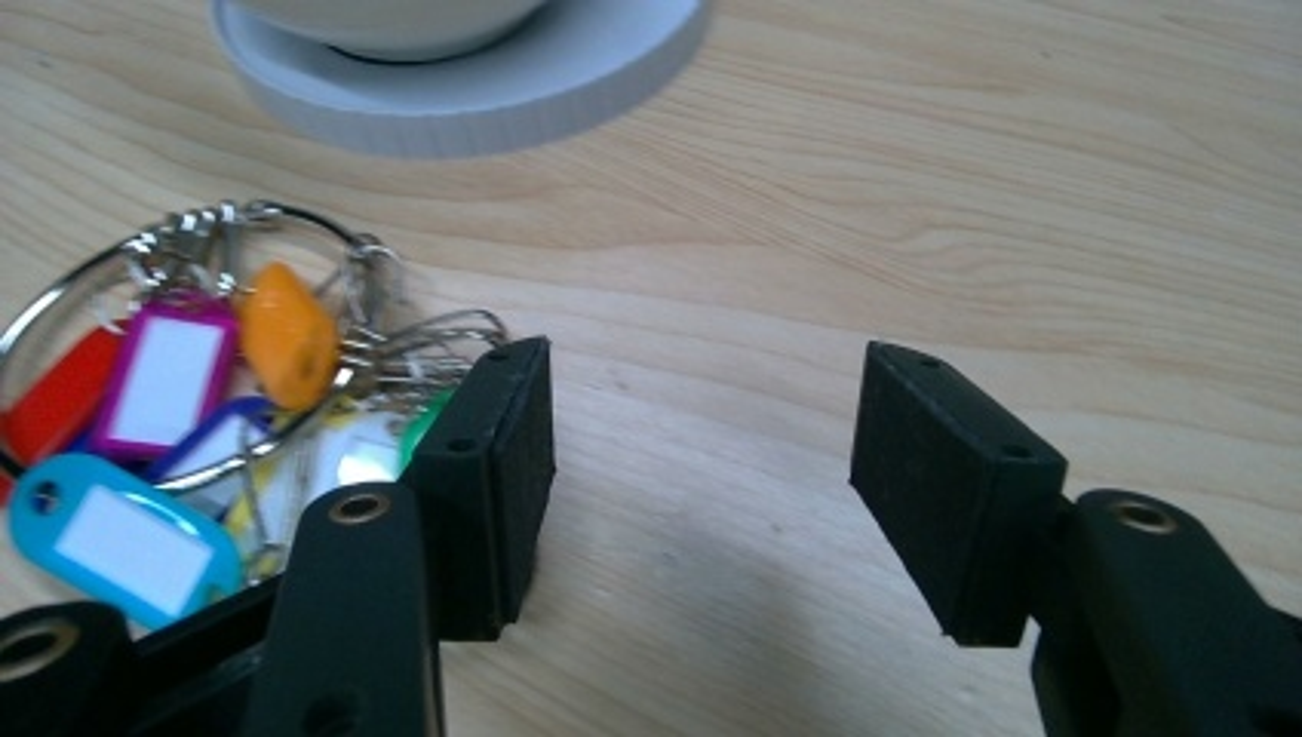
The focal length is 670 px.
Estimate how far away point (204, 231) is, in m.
0.176
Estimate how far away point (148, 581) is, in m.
0.123
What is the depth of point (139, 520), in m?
0.128
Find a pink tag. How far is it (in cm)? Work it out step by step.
Location: (173, 363)
Edges: (142, 458), (198, 292)
Size in the image = √((198 − 142)² + (458 − 292)²) = 175 px
Real size ≈ 3.9 cm
Distance from the camera = focal length × real size ÷ size in the image = 670 × 3.9 ÷ 175 = 14.9 cm
